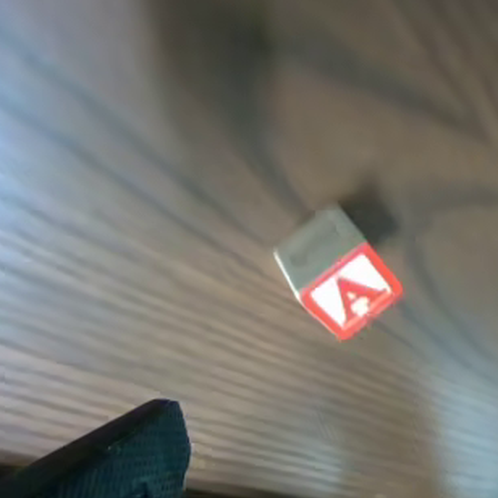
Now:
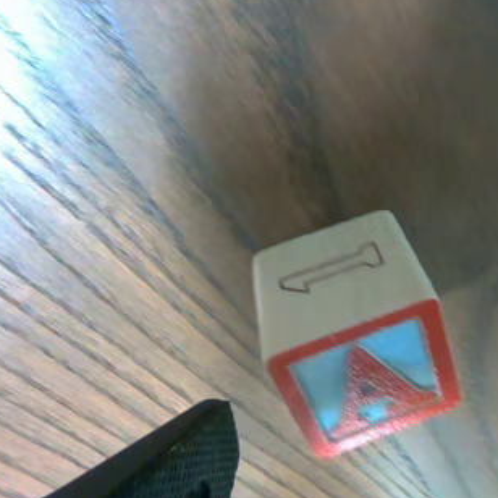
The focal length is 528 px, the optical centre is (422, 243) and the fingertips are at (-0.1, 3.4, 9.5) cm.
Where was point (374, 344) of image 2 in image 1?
[345, 274]
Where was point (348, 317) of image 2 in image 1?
[328, 265]
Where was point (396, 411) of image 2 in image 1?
[372, 306]
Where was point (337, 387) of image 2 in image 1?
[337, 300]
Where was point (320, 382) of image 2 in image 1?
[328, 300]
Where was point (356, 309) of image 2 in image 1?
[330, 260]
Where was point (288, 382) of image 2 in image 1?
[308, 302]
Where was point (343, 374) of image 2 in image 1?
[338, 293]
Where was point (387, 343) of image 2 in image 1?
[352, 271]
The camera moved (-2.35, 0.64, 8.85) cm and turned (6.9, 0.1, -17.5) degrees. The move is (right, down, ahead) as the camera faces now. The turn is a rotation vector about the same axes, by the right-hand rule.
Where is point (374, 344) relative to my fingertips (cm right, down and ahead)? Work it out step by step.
Match in image 1: (345, 274)
Lens distortion: small
Without the rotation = (345, 274) rotated by (-6.9, -0.1, 17.5) degrees = (328, 312)
Parallax in x = 328 − 374 = -46 px
Pixels from centre = 328 − 422 = -94 px
Depth = (focal length × move right − pixels from centre × move ahead) / parallax = (528 × (-2.35) − (-94) × 8.85) / (-46) = (-1240.8 − (-831.9)) / (-46) = -408.9 / (-46) = 8.9 cm
Right of the camera = (x − centre x) × depth / focal length = (374 − 422) × 8.9 / 528 = -0.8 cm
Down from the camera = (y − centre y) × depth / focal length = (344 − 243) × 8.9 / 528 = 1.7 cm
Offset = (right, down, depth) − fingertips = (-0.8, 1.7, 8.9) − (-0.1, 3.4, 9.5) = (-0.7, -1.7, -0.6) cm
Between the fingers? maybe
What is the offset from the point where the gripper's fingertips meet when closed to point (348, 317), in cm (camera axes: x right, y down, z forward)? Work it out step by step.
Match in image 1: (328, 265)
Lens distortion: small
Without the rotation = (328, 265) rotated by (-6.9, -0.1, 17.5) degrees = (314, 298)
Parallax in x = 314 − 348 = -34 px
Pixels from centre = 314 − 422 = -108 px
Depth = (focal length × move right − pixels from centre × move ahead) / parallax = (528 × (-2.35) − (-108) × 8.85) / (-34) = (-1240.8 − (-955.8)) / (-34) = -285 / (-34) = 8.4 cm
Right of the camera = (x − centre x) × depth / focal length = (348 − 422) × 8.4 / 528 = -1.2 cm
Down from the camera = (y − centre y) × depth / focal length = (317 − 243) × 8.4 / 528 = 1.2 cm
Offset = (right, down, depth) − fingertips = (-1.2, 1.2, 8.4) − (-0.1, 3.4, 9.5) = (-1.1, -2.2, -1.1) cm
Between the fingers? no
